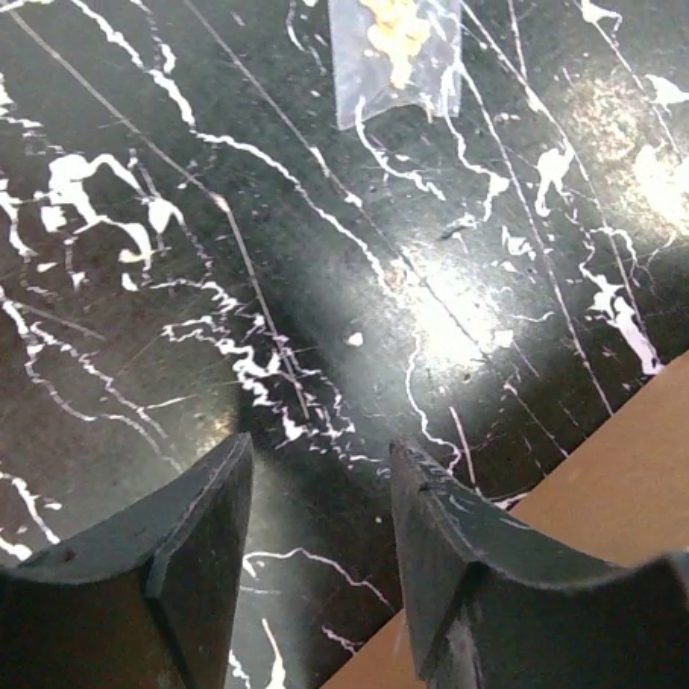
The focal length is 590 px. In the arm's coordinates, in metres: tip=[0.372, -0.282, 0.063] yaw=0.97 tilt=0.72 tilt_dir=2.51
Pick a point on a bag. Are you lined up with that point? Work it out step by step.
Bag: at (393, 46)
Going straight down, the gripper lands at: (316, 406)
Gap right in the picture ≈ 0.021 m
Gap up in the picture ≈ 0.113 m
Picture right, in the arm's axes = (cos(yaw), sin(yaw)) = (cos(0.97), sin(0.97)) = (0.565, 0.825)
Picture up, in the arm's axes = (-sin(yaw), cos(yaw)) = (-0.825, 0.565)
Move = gap right · picture right + gap up · picture up = 0.021 · (0.565, 0.825) + 0.113 · (-0.825, 0.565) = (-0.081, 0.081) m
Goal = tip + move = (0.372, -0.282) + (-0.081, 0.081) = (0.291, -0.201) m
Distance to move = √((-0.081)² + 0.081²) = 0.115 m
Lined up (within 0.02 m)? 0.115 ≥ 0.02, so no
